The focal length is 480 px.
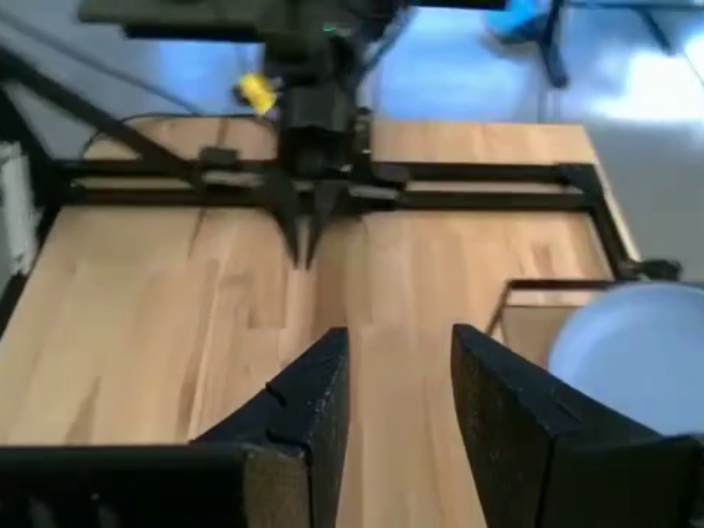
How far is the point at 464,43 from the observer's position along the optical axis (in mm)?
2456

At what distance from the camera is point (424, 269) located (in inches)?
23.71

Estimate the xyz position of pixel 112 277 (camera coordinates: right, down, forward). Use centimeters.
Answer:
(-29.6, 1.7, 58.5)

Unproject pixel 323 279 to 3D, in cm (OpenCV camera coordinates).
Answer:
(-3.5, 1.9, 59.1)

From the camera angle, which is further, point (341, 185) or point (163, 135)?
point (163, 135)

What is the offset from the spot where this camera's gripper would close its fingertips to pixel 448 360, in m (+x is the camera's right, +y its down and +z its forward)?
(0.096, 0.089, 0.423)

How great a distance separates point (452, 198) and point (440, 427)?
0.315 metres

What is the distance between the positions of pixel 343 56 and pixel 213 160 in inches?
11.00

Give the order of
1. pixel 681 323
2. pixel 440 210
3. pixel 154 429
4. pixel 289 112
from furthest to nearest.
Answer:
1. pixel 440 210
2. pixel 154 429
3. pixel 289 112
4. pixel 681 323

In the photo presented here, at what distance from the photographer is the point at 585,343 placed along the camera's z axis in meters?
0.333

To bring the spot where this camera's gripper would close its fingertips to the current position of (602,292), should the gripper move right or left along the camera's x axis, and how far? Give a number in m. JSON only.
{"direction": "right", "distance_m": 0.189}

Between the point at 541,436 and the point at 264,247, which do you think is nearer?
the point at 541,436

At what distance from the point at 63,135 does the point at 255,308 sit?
0.422 metres

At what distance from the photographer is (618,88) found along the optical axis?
227.4 cm

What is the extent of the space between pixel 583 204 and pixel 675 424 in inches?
15.46

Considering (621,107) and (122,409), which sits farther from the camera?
(621,107)

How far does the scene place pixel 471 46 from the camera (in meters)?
2.439

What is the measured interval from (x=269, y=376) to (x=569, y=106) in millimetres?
2167

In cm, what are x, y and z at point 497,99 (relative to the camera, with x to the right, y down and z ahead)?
(67.4, -76.3, 218.3)

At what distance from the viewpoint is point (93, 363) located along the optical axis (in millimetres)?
521

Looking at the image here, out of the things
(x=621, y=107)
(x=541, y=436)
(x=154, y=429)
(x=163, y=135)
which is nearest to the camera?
(x=541, y=436)

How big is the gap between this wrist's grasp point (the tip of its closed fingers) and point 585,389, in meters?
0.266

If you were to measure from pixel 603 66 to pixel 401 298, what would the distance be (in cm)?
240.3

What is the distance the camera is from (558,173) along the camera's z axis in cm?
67.5

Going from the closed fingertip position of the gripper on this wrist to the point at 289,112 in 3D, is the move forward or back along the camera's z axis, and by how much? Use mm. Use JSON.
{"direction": "forward", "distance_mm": 331}

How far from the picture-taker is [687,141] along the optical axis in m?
2.065

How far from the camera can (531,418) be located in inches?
2.57
